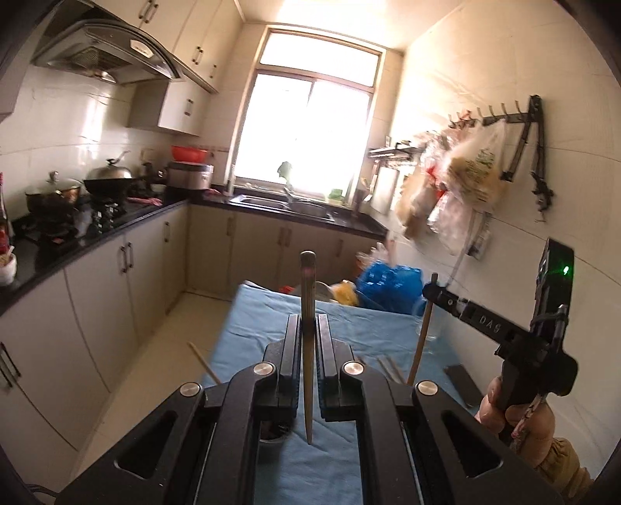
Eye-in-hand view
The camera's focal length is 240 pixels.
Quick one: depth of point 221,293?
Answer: 1.80m
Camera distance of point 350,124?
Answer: 1.95m
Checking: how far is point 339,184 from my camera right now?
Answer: 2.15m
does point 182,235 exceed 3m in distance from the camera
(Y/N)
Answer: N
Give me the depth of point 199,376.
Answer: 1.08m
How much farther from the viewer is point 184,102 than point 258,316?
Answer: 0.69m
